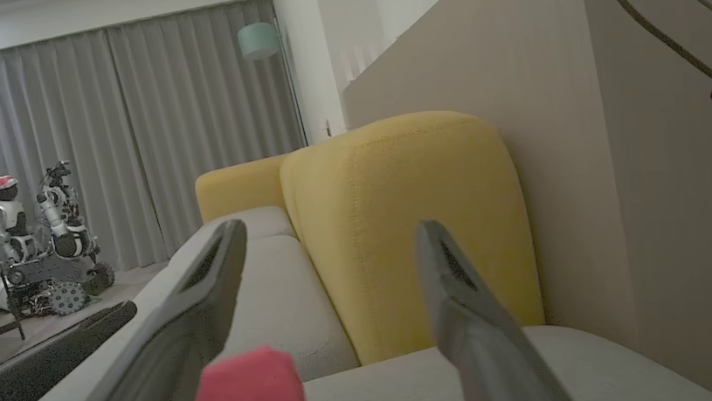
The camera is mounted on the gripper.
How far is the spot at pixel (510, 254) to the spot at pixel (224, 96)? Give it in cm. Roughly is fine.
Somewhere around 344 centimetres.
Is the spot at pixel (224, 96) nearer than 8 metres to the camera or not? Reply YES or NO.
YES.
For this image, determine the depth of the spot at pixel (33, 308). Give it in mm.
Estimated at 2628 millimetres.
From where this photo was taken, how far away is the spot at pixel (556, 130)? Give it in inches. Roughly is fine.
I'd estimate 24 inches.
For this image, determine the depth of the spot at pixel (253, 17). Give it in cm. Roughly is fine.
About 371 centimetres.
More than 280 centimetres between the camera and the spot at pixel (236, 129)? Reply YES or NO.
YES.
